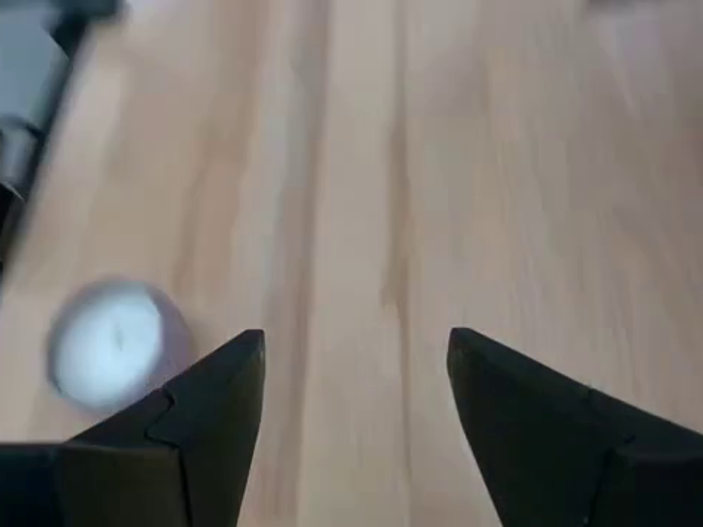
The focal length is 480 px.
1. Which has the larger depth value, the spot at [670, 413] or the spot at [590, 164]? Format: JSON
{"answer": "spot at [590, 164]"}
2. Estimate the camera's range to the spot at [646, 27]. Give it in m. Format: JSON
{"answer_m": 0.285}
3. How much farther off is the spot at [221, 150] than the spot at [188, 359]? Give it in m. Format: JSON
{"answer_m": 0.057}
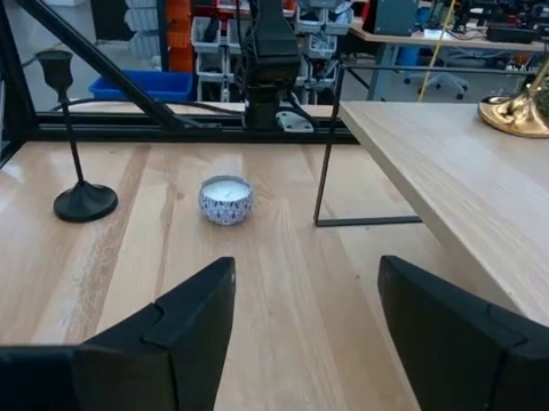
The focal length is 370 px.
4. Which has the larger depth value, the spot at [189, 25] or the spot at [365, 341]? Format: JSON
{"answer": "spot at [189, 25]"}
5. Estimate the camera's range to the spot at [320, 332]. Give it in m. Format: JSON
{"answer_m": 0.312}
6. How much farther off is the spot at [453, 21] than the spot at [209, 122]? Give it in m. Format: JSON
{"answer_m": 1.736}
